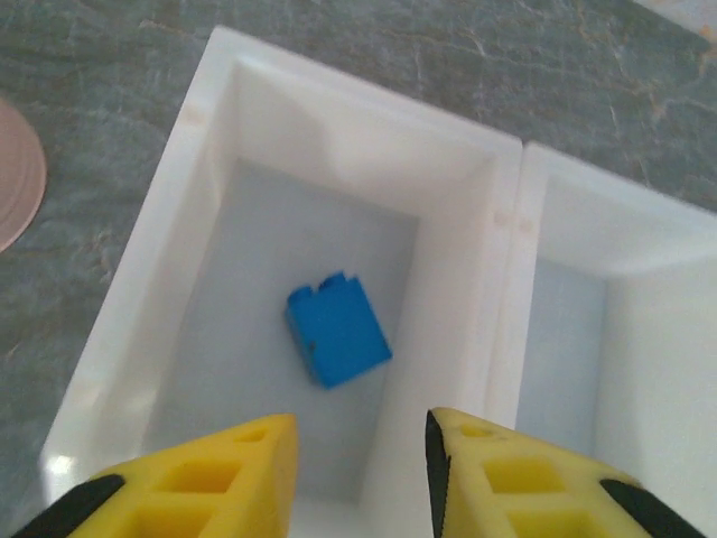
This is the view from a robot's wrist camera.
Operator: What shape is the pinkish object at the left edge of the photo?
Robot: The part of it in view has a rounded, circular edge.
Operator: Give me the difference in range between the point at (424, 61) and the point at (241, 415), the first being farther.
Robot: About 6.7 centimetres
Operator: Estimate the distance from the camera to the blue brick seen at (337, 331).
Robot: About 18.1 centimetres
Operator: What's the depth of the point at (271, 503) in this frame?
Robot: About 7.6 centimetres
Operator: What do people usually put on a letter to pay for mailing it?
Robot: A postage stamp
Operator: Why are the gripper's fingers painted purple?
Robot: The gripper's fingers are not purple; they are yellow with some black parts.
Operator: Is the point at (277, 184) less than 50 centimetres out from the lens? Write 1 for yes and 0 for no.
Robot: 1
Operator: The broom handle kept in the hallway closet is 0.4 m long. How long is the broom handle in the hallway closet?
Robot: 0.4 m
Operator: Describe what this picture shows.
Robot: A gripper with yellow fingers is held above two white bins on a dark, veined surface, with a blue toy brick lying in one of the bins.
